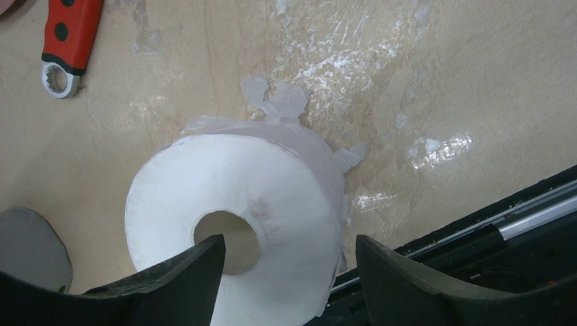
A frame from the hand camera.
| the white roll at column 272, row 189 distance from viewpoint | 13.4 cm |
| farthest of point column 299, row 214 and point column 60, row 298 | point column 299, row 214 |
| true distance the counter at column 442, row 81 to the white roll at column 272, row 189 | 15.2 cm |
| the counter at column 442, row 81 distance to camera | 20.5 cm |
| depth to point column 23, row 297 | 4.0 cm |
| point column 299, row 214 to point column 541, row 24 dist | 20.1 cm |
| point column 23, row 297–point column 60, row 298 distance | 0.4 cm |
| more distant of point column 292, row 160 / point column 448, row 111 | point column 448, row 111 |
